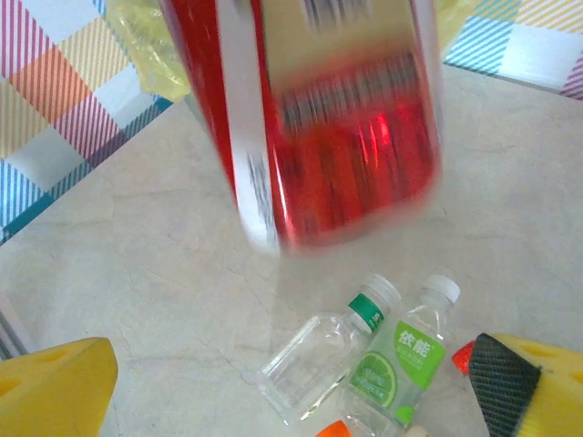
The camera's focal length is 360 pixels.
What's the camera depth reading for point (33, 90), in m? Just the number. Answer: 0.545
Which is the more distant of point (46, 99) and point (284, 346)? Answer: point (46, 99)
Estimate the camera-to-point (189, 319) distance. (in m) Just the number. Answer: 0.428
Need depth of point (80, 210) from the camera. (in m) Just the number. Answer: 0.568
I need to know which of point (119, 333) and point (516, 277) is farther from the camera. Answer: point (119, 333)
